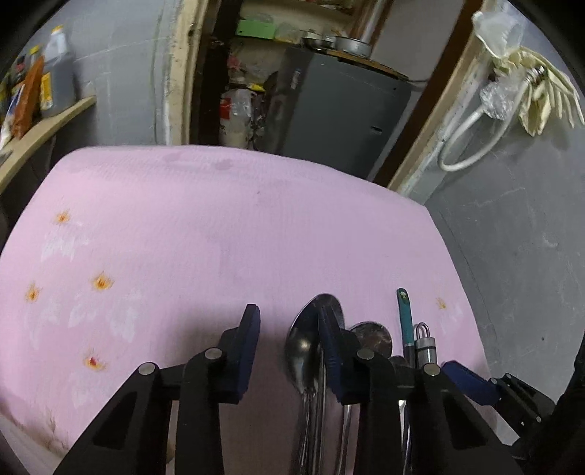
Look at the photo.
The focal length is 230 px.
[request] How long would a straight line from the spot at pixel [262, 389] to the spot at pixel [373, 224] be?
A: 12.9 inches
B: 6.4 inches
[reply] B
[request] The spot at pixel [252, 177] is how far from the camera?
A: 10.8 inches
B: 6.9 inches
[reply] B
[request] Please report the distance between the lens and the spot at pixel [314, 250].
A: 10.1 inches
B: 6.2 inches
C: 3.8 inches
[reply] B
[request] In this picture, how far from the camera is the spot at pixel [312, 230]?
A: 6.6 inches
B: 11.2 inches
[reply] A
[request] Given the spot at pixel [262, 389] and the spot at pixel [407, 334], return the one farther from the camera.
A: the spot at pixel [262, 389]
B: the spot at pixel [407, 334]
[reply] B
